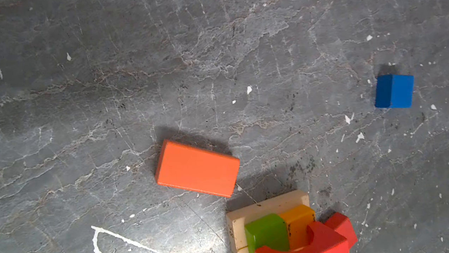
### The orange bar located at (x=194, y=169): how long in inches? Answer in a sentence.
Physically, the orange bar located at (x=194, y=169) is about 2.4 inches in length.

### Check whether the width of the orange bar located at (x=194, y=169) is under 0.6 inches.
No.

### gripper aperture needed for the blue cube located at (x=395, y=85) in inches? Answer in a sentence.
For the blue cube located at (x=395, y=85), the width is 1.3 inches.

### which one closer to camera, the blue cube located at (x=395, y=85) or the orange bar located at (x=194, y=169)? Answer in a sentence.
Measured from the camera, the closer of the blue cube located at (x=395, y=85) and the orange bar located at (x=194, y=169) is the orange bar.

